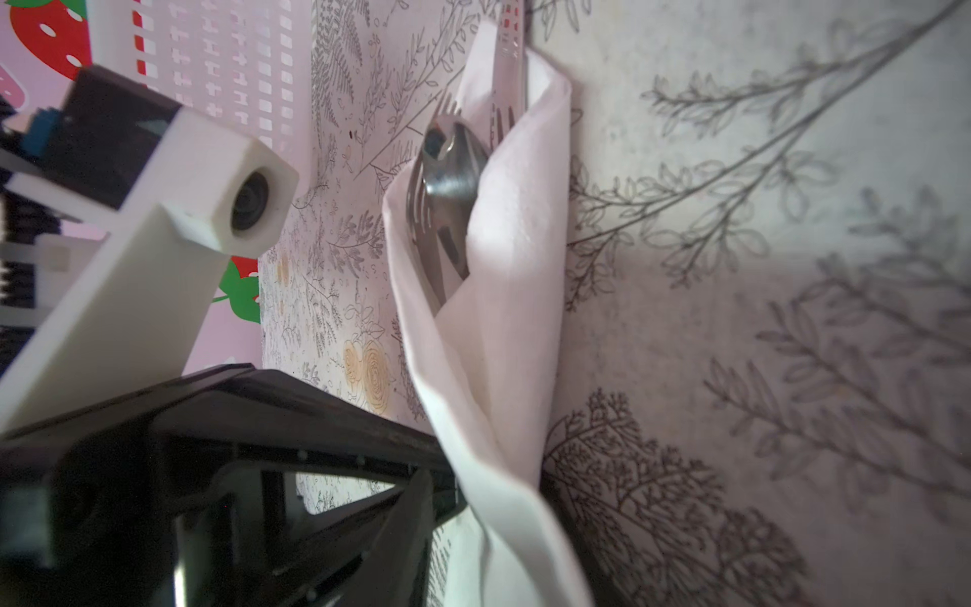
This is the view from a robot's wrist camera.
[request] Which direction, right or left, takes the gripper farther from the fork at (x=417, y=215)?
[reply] Right.
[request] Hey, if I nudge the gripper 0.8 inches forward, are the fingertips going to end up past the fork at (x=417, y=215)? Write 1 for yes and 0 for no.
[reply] 0
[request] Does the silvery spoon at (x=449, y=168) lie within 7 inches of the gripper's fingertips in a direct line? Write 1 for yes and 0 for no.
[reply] 1
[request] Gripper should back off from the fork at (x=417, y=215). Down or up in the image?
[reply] Down.
